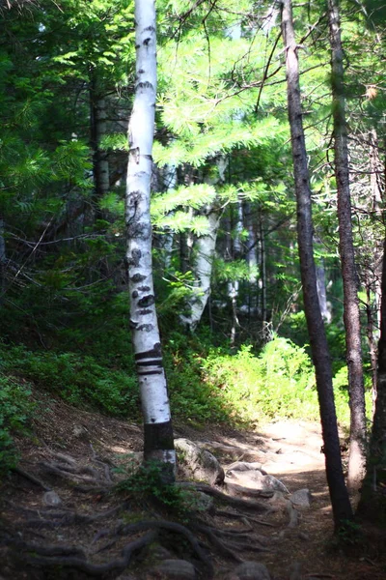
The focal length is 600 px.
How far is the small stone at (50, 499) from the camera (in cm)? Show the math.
Edges: (42, 500), (61, 500)
Real size ~ 19.7 cm
Apparent size = 61 - 42 = 19 px
Distance from the camera = focal length * real size / apparent size = 600 * 19.7 / 19 = 622.1 cm
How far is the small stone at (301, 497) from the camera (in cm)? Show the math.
Edges: (289, 498), (311, 498)
Real size ~ 32.0 cm
Apparent size = 311 - 289 = 22 px
Distance from the camera = focal length * real size / apparent size = 600 * 32.0 / 22 = 872.7 cm
